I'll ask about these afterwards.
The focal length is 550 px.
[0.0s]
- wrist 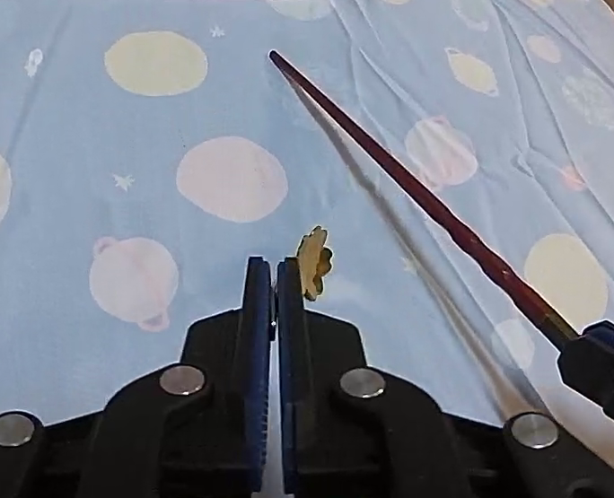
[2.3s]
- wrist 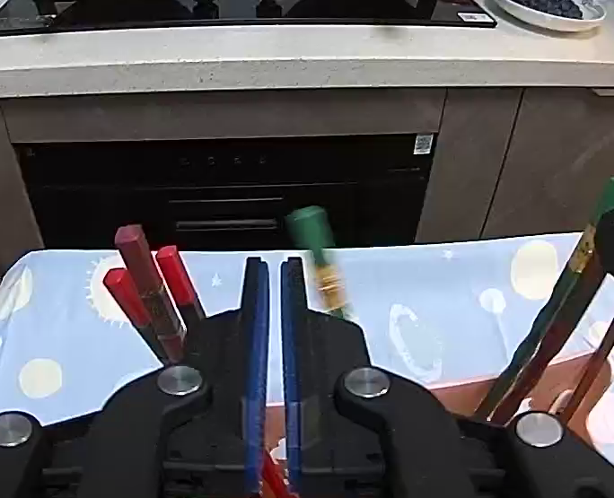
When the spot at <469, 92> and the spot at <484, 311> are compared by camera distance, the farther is the spot at <469, 92>.
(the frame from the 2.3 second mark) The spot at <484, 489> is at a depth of 7.4 centimeters.
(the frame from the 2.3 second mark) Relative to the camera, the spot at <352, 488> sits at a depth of 7.5 centimeters.
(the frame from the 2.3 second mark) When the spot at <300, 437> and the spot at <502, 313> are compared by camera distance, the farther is the spot at <502, 313>.
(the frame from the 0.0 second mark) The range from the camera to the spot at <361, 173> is 25.9 centimeters.
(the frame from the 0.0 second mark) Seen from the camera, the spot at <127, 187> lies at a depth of 22.5 centimeters.
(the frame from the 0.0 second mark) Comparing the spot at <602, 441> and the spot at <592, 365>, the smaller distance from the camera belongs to the spot at <592, 365>.
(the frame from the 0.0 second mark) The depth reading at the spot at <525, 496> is 6.5 centimeters.
